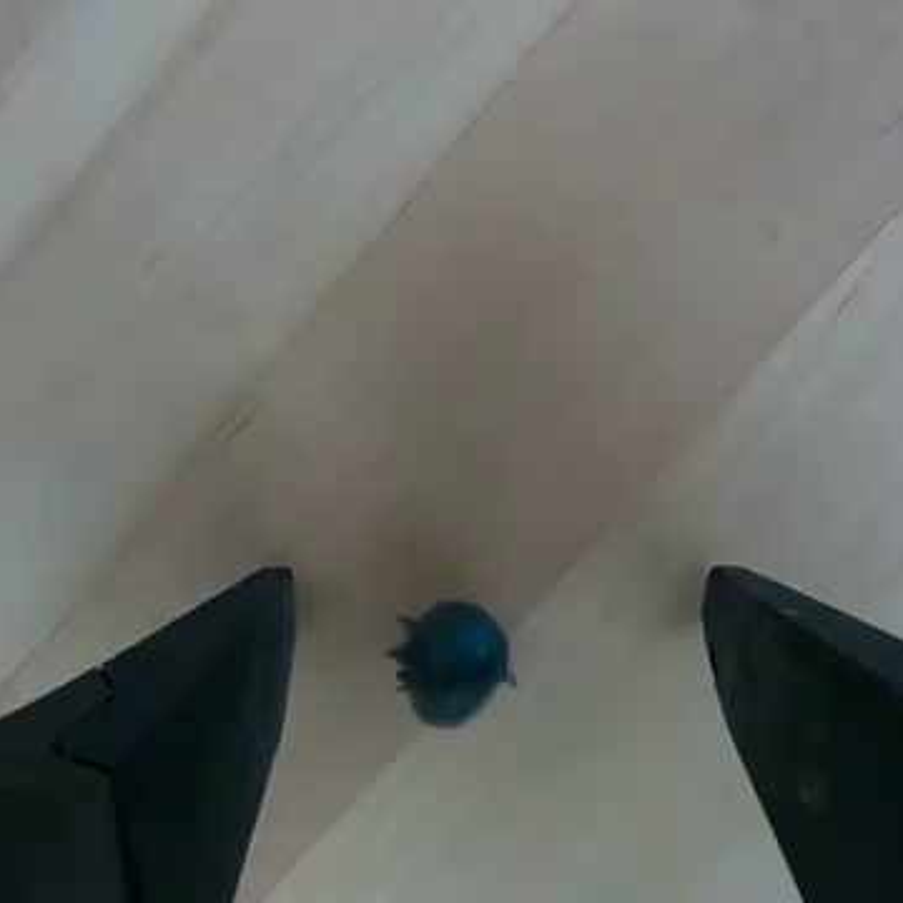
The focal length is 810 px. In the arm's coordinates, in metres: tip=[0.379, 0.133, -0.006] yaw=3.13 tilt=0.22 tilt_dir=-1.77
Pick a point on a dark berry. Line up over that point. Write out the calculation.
Dark berry: at (455, 658)
Spot straight below the gripper: (478, 599)
Offset right in the image ~ -0.003 m
Offset up in the image ~ -0.007 m
Image right, in the arm's axes = (cos(yaw), sin(yaw)) = (cos(3.13), sin(3.13)) = (-1.000, 0.012)
Image up, in the arm's axes = (-sin(yaw), cos(yaw)) = (-0.012, -1.000)
Move = offset right * image right + offset up * image up = -0.003 * (-1.000, 0.012) + (-0.007) * (-0.012, -1.000) = (0.003, 0.007) m
Goal = tip + move = (0.379, 0.133) + (0.003, 0.007) = (0.382, 0.140) m
Length of the move = sqrt(0.003**2 + 0.007**2) = 0.008 m
Lined up to begin with (within 0.02 m)? 0.008 < 0.02, so yes
